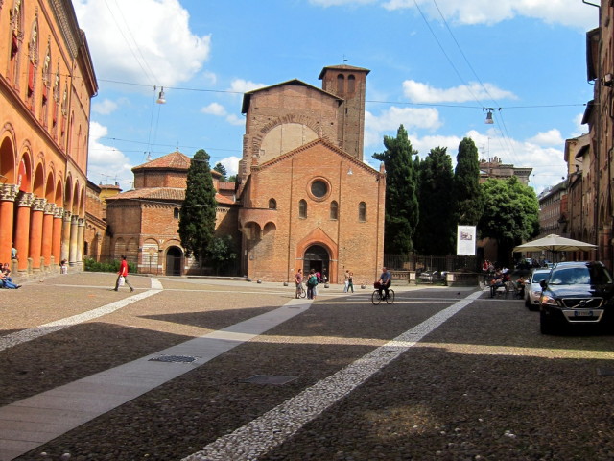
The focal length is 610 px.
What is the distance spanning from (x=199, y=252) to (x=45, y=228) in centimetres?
2287

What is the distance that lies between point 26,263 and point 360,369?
67.1 feet

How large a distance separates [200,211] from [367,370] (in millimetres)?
44461

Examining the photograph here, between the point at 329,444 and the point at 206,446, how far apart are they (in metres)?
1.06

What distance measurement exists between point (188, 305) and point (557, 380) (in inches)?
541

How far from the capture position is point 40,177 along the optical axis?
2788cm

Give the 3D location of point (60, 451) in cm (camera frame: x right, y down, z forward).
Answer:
(-202, 182, 498)

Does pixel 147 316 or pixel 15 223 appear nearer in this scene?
pixel 147 316

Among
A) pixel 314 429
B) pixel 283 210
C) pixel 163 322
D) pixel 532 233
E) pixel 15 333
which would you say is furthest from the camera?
pixel 532 233

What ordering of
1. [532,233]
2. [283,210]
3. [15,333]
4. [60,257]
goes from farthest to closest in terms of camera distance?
1. [532,233]
2. [283,210]
3. [60,257]
4. [15,333]

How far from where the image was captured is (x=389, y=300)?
2569cm

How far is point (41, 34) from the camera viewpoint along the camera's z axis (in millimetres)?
24906

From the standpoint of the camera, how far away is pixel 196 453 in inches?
196

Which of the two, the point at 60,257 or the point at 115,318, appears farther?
the point at 60,257

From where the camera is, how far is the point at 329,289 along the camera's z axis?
40.9m

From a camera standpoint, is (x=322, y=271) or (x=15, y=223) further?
(x=322, y=271)

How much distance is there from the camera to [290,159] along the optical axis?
1929 inches

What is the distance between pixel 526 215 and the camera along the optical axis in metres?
60.2

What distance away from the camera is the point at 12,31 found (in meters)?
20.6

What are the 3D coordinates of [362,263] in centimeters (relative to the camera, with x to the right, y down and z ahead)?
(445, 267, 4881)

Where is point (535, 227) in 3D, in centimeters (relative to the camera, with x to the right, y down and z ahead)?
(2405, -35, 6362)

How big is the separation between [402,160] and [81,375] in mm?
48311

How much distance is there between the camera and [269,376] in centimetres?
852
